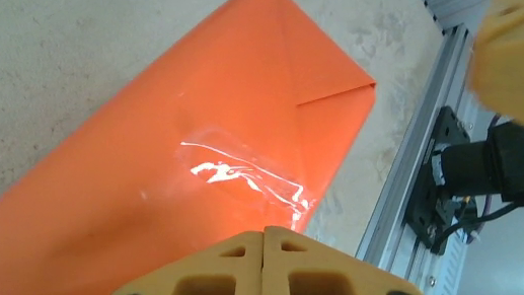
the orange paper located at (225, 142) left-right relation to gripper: left
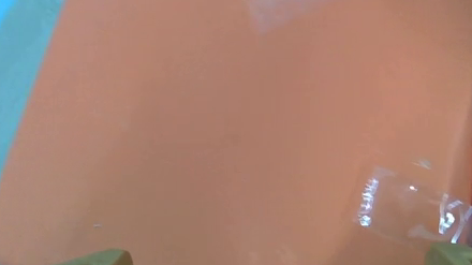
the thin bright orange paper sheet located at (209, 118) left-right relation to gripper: left
